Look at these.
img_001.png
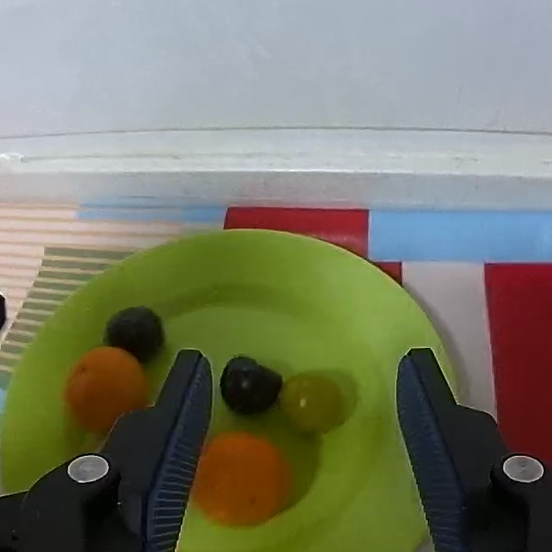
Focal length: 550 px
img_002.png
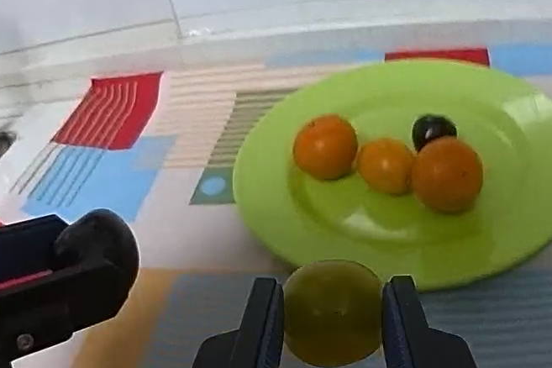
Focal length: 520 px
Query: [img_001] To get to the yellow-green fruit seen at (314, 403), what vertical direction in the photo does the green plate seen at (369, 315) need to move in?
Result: down
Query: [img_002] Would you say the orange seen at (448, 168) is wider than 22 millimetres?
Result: yes
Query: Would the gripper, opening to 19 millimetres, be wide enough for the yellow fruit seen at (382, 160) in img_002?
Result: no
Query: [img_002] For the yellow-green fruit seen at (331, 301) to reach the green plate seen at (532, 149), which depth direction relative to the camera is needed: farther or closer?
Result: farther
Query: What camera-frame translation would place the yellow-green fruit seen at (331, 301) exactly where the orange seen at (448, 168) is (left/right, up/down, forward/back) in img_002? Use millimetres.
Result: right by 62 millimetres, up by 28 millimetres and forward by 146 millimetres
